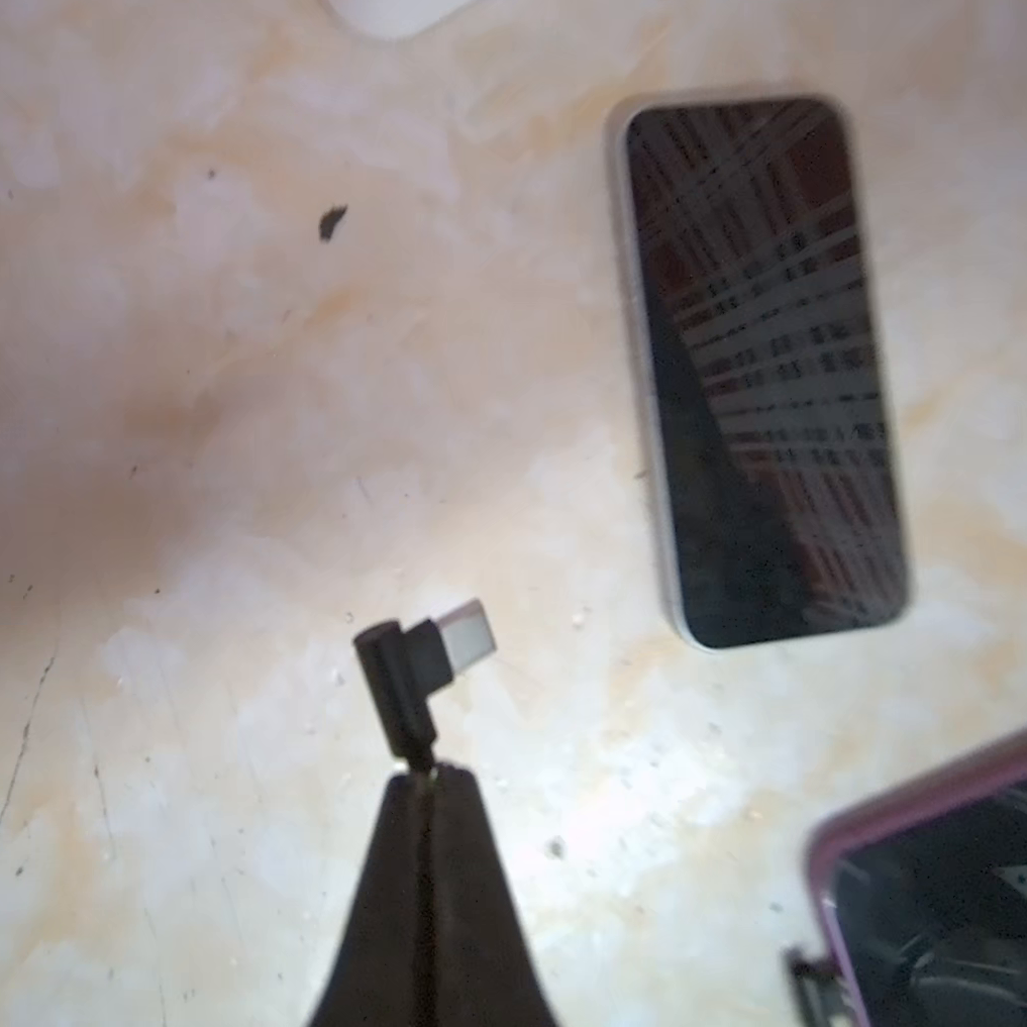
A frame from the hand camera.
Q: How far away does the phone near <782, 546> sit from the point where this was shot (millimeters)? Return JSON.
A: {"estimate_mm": 194}
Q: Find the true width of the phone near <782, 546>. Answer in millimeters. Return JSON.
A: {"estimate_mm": 72}
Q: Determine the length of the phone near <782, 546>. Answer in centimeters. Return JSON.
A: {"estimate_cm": 14.9}
